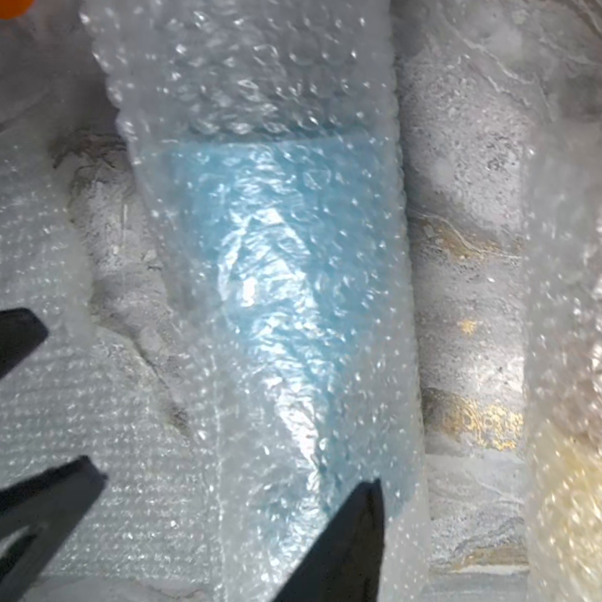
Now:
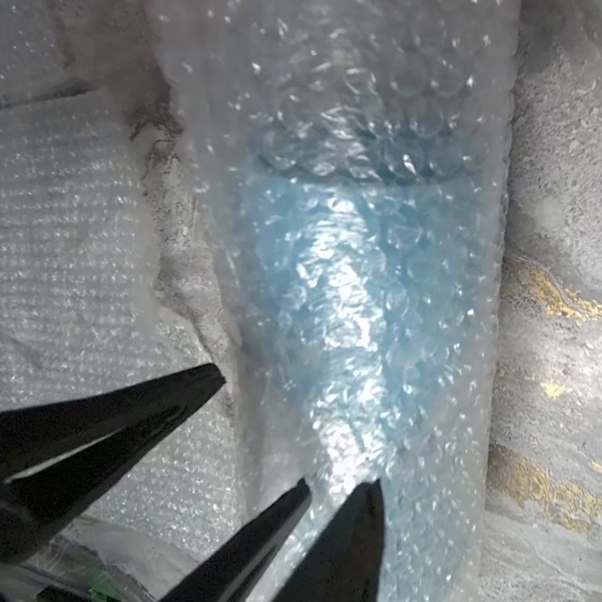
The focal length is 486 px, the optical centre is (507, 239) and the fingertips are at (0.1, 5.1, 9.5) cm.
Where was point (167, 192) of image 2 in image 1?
[94, 215]
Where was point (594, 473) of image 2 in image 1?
[512, 392]
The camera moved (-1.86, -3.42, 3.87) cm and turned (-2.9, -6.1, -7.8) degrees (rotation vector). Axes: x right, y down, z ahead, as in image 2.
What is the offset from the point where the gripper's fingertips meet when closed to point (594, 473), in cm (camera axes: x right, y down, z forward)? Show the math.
Match in image 1: (512, 392)
Lens distortion: small
Without the rotation = (512, 392) rotated by (2.9, 6.1, 7.8) degrees = (544, 369)
Disparity in y = 369 - 473 = -104 px
Pixels from centre = 369 - 239 = 130 px
Depth = (focal length · move down - pixels from centre · move ahead) / disparity = (486 · (-3.42) - 130 · 3.87) / (-104) = (-1662.12 - 503.1) / (-104) = -2165.22 / (-104) = 20.8 cm
Right of the camera ≈ 3.7 cm
Down from the camera ≈ 9.4 cm
From the fingertips = (right, down, depth) - fingertips = (3.7, 9.4, 20.8) - (0.1, 5.1, 9.5) = (3.6, 4.3, 11.3) cm
Between the fingers? no
